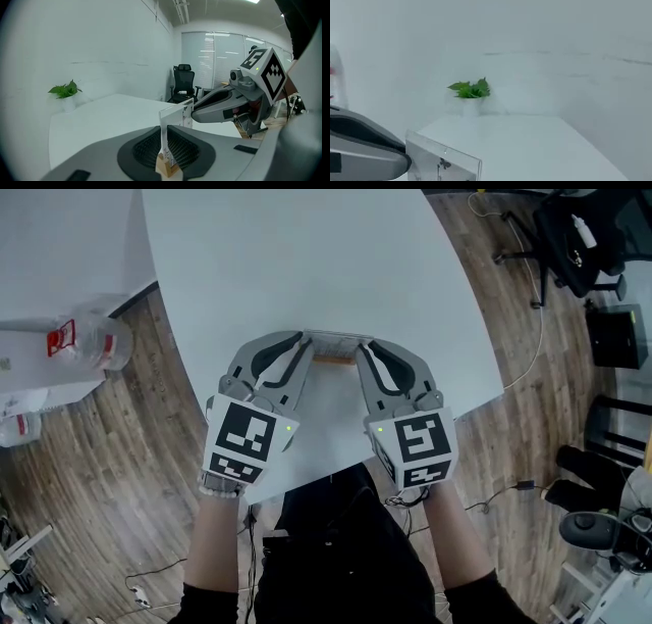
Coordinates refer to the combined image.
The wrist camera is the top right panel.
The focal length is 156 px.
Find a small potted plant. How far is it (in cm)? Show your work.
Pixel: (469, 90)
Edge pixels: (466, 82), (480, 111)
Size in the image = sqrt((480 - 466)^2 + (111 - 82)^2) = 32 px
Physical size ≈ 15.3 cm
Distance = focal length * physical size / size in the image = 156 * 15.3 / 32 = 74.6 cm
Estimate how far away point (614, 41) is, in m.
0.566
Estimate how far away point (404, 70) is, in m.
0.823
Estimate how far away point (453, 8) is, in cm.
68.8
